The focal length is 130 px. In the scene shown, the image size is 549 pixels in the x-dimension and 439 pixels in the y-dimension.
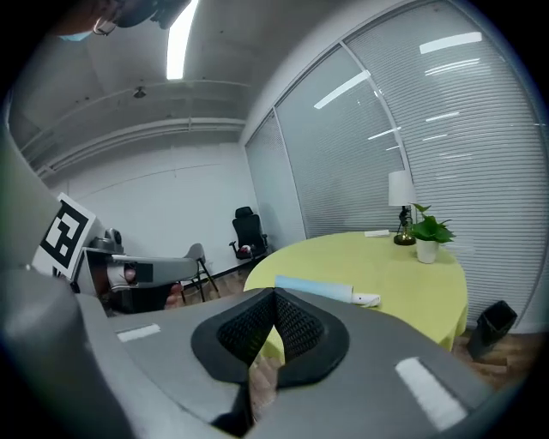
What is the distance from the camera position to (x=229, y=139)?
2.33 m

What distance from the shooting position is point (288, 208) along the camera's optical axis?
167.0 centimetres

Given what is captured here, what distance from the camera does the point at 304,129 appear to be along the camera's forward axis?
44.74 inches

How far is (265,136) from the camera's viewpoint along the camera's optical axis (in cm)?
169.6

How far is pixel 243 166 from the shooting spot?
96.51 inches

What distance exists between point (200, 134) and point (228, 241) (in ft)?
7.15

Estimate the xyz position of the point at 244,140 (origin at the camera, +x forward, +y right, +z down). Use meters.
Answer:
(2.246, -0.593, -1.576)

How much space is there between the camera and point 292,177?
1465mm

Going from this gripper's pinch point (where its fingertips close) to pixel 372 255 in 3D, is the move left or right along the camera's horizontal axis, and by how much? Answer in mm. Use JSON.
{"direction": "right", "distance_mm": 477}

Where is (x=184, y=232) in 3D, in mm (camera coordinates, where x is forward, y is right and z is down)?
(1957, -1550, 197)

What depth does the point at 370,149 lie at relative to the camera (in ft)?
2.40

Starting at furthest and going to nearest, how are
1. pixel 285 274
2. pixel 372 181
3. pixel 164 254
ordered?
pixel 164 254, pixel 372 181, pixel 285 274

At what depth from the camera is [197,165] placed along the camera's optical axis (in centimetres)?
205.8

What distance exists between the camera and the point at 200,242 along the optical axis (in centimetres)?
209.0

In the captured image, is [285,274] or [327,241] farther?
[327,241]

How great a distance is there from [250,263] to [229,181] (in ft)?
5.45

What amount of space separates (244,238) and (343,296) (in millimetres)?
2147

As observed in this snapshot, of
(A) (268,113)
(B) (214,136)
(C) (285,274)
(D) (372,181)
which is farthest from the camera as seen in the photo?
(B) (214,136)

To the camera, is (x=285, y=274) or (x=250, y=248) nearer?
(x=285, y=274)

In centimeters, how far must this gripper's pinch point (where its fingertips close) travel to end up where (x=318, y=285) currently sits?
33.1

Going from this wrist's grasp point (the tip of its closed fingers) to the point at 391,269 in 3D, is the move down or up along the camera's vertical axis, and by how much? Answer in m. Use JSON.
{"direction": "down", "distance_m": 0.131}

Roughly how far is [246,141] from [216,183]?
941 millimetres

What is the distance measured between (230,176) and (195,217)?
100.0cm

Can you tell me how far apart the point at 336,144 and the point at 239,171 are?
6.401 feet

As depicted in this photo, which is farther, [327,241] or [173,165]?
[173,165]

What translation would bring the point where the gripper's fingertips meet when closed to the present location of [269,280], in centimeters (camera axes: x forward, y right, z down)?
(45.0, -1.5, 21.6)

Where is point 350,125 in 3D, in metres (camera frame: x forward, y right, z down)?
(0.783, 0.584, -0.739)
